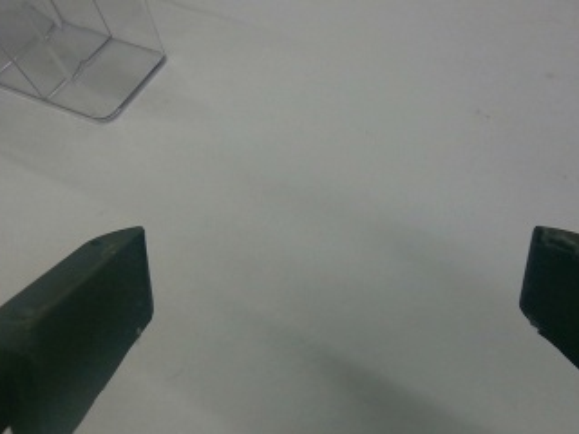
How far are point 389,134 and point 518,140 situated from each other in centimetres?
6.3

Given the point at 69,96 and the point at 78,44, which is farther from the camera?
the point at 78,44

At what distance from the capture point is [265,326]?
0.508ft

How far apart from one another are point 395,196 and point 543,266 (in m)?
0.101

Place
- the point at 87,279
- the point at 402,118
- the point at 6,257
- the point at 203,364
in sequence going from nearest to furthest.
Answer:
the point at 87,279, the point at 203,364, the point at 6,257, the point at 402,118

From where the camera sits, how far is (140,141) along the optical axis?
0.204 metres

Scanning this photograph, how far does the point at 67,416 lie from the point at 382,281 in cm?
12.2

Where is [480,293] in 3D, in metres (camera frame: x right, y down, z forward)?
(0.077, 0.031, 0.156)

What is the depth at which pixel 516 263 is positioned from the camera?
6.33 inches

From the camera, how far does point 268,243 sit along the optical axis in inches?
6.77

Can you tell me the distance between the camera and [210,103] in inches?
8.44

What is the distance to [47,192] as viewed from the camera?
0.192m

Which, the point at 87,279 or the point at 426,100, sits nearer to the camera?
the point at 87,279

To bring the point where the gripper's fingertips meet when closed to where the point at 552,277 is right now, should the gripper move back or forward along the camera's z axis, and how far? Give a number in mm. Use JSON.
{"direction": "back", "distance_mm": 33}

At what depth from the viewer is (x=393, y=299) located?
15.7 centimetres

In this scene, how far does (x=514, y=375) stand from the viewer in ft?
0.462

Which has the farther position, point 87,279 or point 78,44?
point 78,44

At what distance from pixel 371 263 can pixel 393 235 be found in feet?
0.053

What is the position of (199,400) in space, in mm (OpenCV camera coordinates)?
(-32, 67, 143)

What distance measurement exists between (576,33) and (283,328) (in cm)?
23.9

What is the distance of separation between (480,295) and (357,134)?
9.5 cm

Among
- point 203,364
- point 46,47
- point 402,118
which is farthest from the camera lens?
point 46,47

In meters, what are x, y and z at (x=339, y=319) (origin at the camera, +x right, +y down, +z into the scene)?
(0.020, 0.040, 0.154)

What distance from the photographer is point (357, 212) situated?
177 millimetres

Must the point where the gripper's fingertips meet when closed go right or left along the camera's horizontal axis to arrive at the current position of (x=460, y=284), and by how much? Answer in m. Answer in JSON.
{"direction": "right", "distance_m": 0.058}

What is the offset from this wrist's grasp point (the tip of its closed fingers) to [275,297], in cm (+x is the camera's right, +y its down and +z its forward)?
(-1.7, 2.6, 4.8)

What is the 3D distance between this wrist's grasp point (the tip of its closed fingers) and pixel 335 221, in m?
0.064
